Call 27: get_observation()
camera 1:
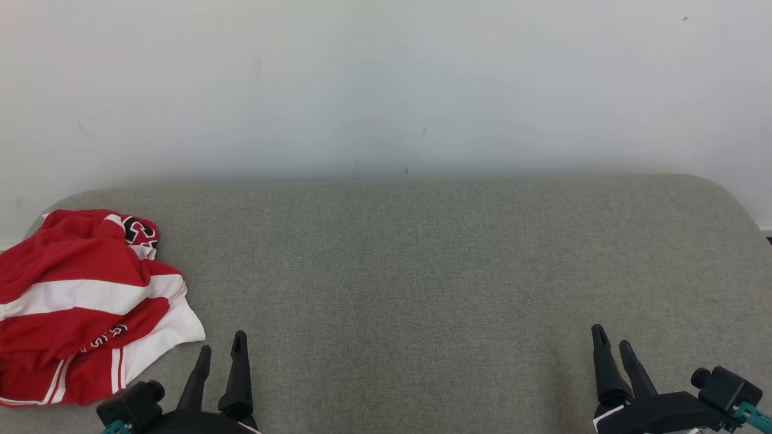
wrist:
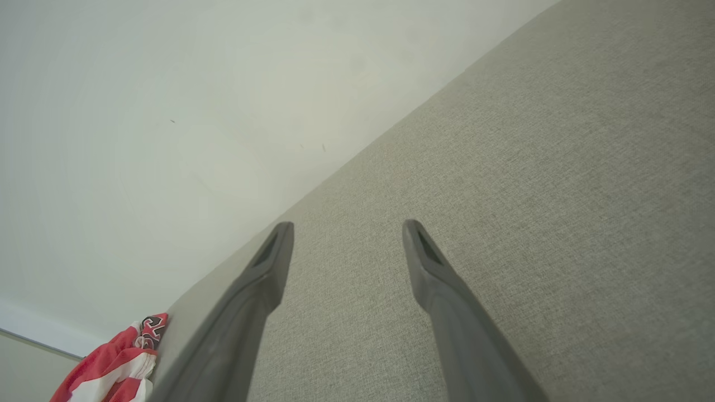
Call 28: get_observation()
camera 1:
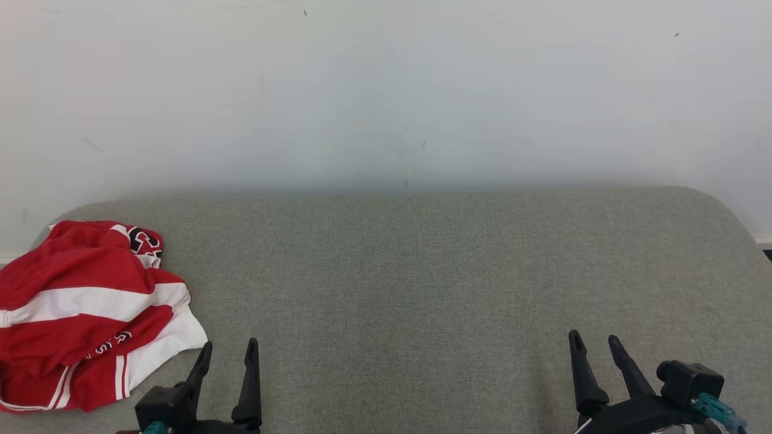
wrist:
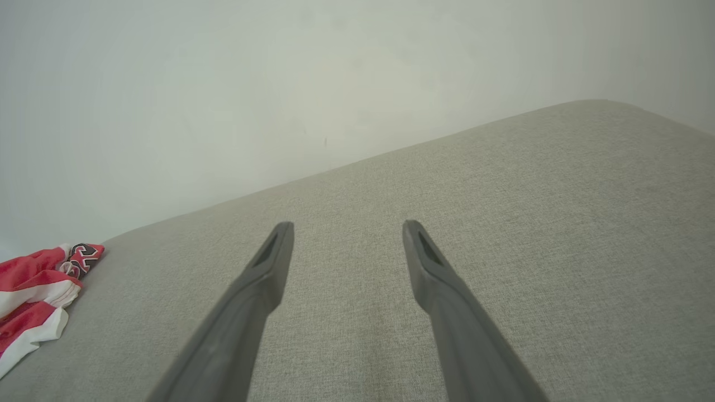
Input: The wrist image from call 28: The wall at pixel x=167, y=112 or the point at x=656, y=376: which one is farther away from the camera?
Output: The wall at pixel x=167, y=112.
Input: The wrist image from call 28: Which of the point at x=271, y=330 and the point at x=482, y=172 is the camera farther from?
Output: The point at x=482, y=172.
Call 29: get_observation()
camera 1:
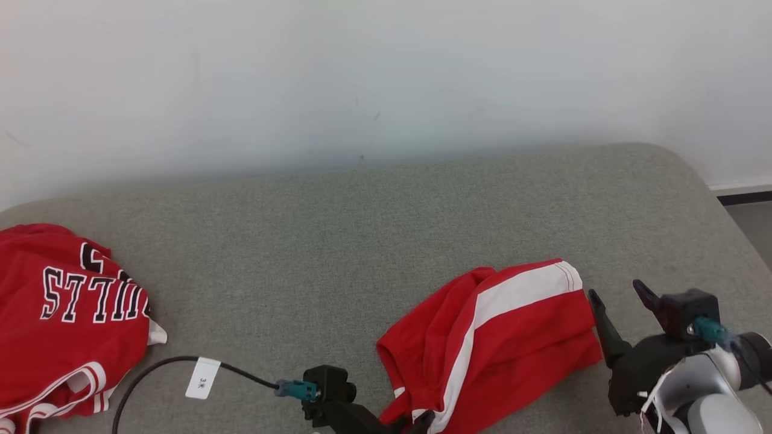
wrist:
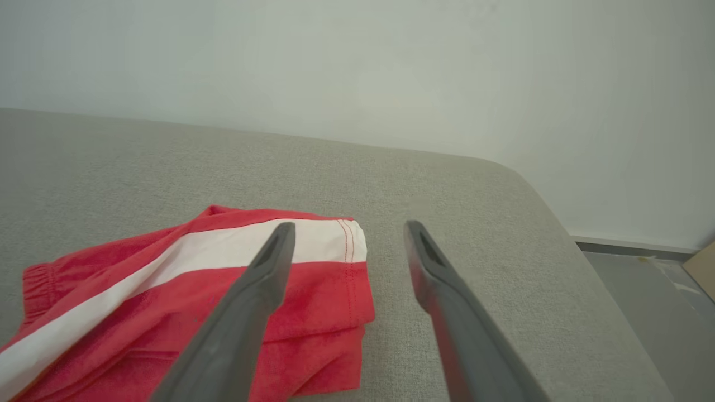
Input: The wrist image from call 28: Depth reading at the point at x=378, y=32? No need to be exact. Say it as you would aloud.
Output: Nineteen inches.
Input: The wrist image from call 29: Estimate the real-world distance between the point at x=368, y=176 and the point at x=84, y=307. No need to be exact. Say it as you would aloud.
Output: Twelve inches.
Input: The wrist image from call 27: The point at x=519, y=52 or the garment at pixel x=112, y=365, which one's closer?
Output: The point at x=519, y=52.
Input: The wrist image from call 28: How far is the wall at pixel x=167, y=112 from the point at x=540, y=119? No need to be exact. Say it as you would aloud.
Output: Twenty-eight inches.
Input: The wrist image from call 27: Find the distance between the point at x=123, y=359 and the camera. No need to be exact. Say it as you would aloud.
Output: Seventeen inches.
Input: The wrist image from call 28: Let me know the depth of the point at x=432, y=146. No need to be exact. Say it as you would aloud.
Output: Seventeen inches.
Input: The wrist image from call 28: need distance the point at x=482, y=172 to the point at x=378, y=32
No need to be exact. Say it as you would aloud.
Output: Fourteen inches.
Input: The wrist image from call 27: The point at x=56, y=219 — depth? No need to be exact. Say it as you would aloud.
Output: Twenty-seven inches.
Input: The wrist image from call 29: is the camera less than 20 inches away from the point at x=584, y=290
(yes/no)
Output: Yes.
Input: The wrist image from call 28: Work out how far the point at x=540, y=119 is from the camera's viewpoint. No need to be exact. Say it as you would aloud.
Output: Fifteen inches.
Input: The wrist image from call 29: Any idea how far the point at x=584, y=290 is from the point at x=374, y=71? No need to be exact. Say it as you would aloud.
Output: Nineteen inches.
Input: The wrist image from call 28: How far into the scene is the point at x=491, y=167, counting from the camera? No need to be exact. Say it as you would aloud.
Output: Twelve inches.
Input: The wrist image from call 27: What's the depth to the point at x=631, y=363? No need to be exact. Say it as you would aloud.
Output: Five inches.
